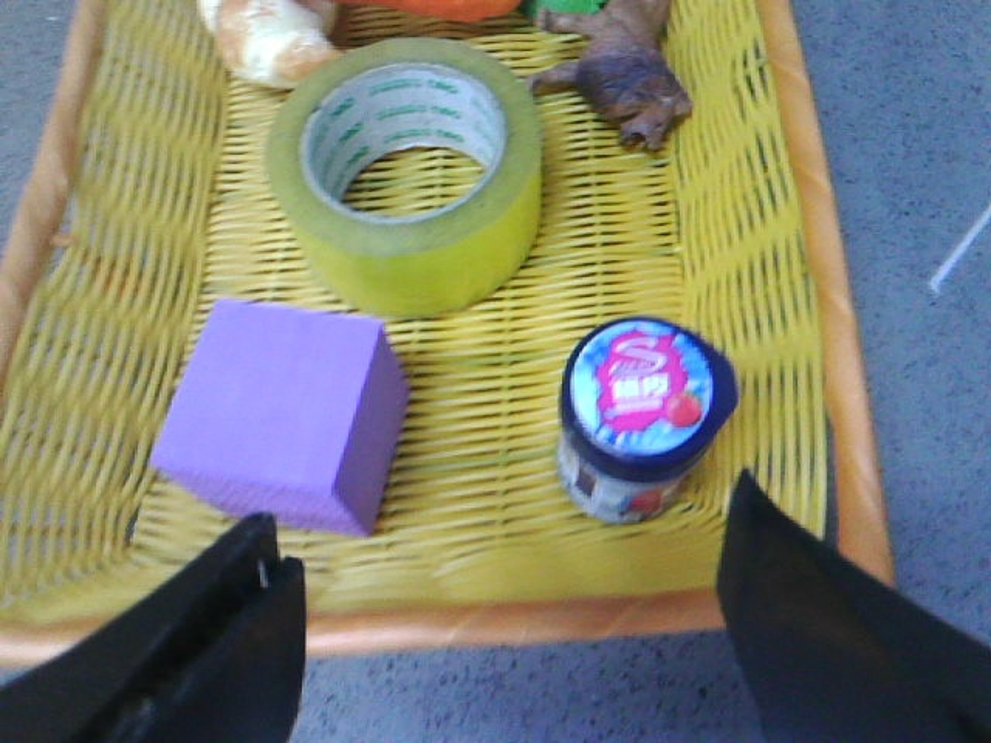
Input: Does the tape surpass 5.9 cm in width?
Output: yep
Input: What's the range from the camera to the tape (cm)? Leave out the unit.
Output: 33.7
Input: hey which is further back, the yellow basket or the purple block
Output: yellow basket
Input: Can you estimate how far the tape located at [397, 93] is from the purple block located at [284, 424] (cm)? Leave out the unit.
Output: 17.0
